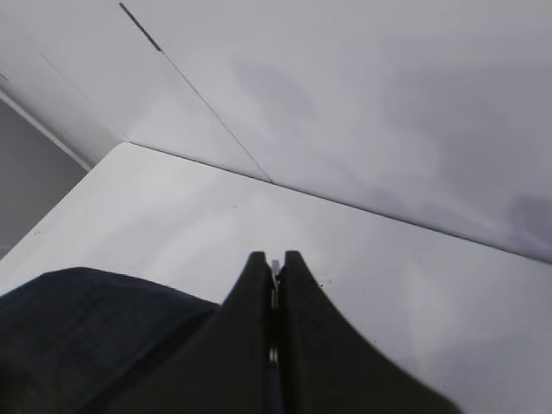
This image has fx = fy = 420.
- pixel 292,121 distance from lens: 30.3 cm
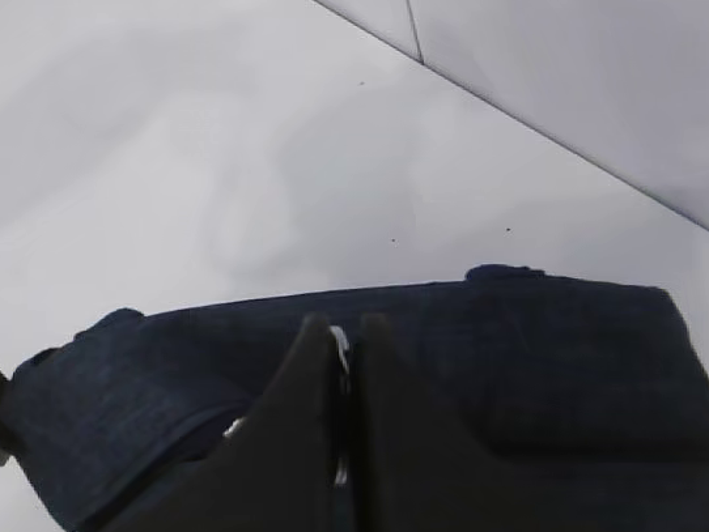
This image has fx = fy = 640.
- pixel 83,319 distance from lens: 44.4 cm
